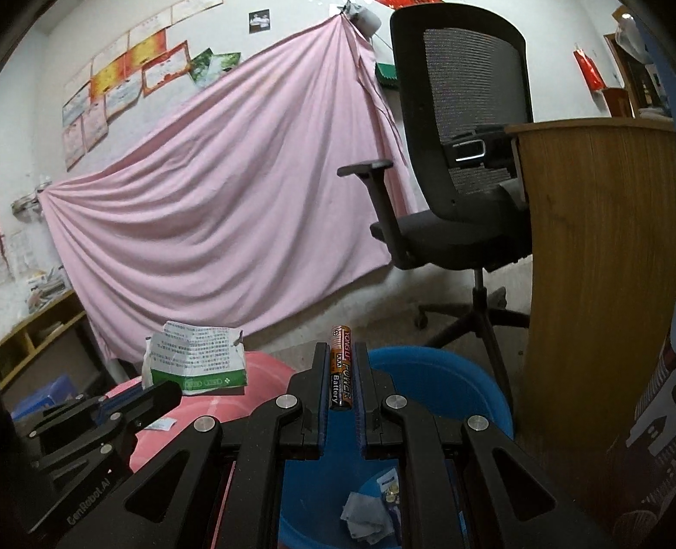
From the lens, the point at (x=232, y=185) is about 930 millimetres away.
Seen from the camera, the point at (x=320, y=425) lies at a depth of 70 millimetres.
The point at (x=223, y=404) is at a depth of 259 millimetres.
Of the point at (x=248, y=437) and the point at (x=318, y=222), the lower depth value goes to the point at (x=248, y=437).
